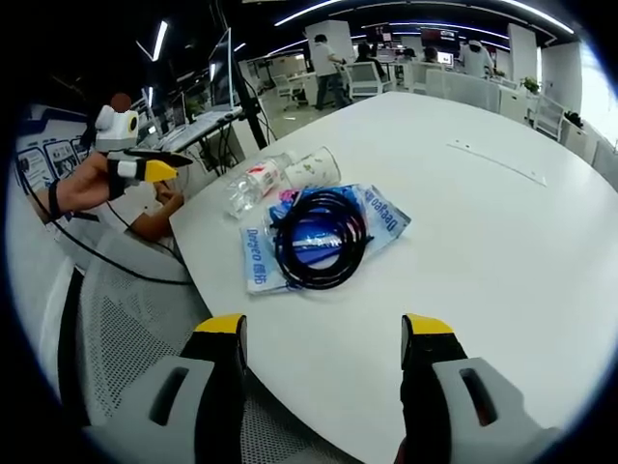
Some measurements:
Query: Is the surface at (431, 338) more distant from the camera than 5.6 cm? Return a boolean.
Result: true
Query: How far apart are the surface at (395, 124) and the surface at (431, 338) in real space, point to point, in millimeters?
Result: 607
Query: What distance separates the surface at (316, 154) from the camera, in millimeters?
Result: 324
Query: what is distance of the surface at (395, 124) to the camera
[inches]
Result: 20.9
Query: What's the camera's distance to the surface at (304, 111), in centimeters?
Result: 368.1
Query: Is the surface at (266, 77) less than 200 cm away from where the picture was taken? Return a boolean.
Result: false
